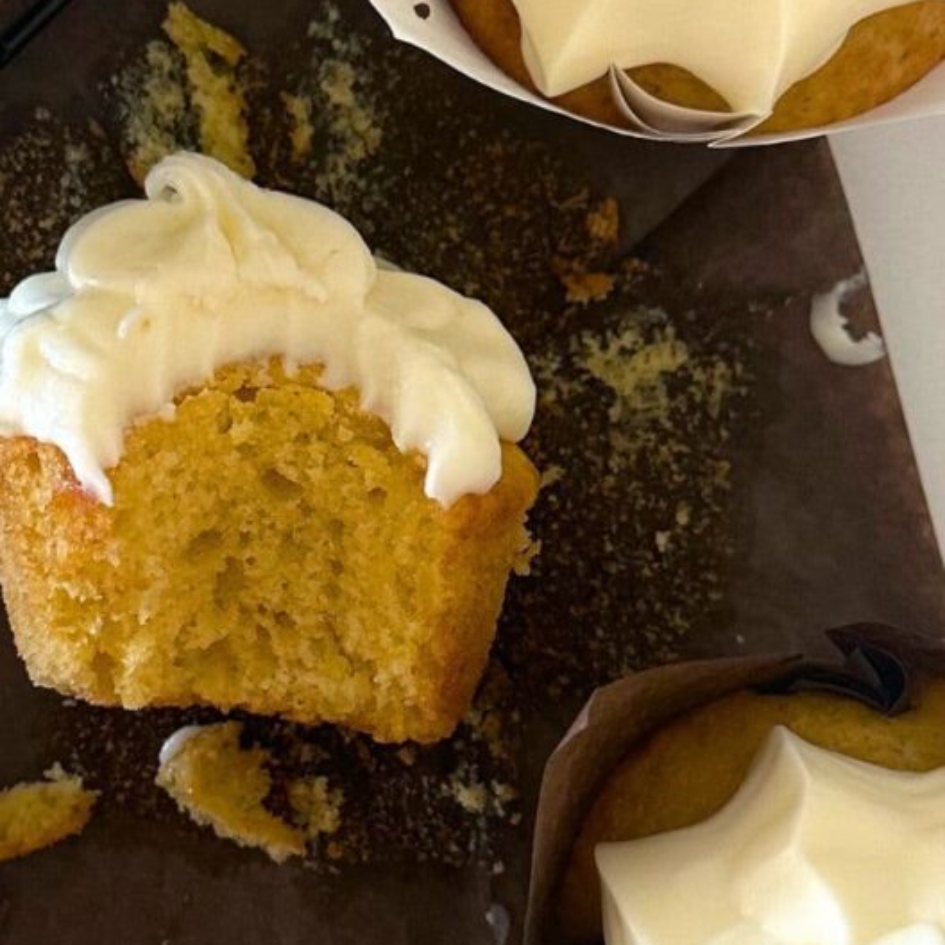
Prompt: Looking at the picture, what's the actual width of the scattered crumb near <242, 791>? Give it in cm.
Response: 1.2 centimetres

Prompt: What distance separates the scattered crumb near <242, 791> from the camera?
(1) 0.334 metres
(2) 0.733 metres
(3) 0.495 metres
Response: 1

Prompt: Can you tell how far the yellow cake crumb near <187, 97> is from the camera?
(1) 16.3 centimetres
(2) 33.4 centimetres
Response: 2

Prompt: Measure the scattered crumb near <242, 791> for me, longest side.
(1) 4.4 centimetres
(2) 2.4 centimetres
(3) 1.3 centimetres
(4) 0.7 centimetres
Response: 2

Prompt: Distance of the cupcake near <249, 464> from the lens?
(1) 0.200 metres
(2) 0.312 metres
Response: 2

